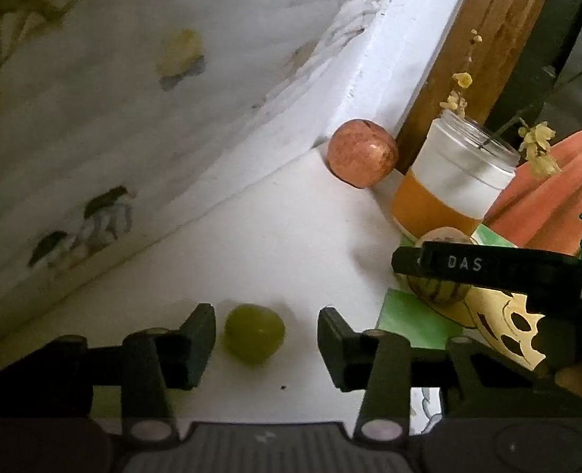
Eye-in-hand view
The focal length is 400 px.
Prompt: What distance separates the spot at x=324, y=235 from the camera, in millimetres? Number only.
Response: 270

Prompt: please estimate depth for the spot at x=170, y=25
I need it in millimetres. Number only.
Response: 89

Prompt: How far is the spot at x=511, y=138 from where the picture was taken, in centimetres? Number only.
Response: 53.7

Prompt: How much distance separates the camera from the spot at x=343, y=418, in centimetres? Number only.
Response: 15.8

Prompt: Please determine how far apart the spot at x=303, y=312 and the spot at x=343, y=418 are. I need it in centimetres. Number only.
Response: 6.2

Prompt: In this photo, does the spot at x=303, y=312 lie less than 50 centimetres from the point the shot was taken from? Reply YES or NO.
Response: YES

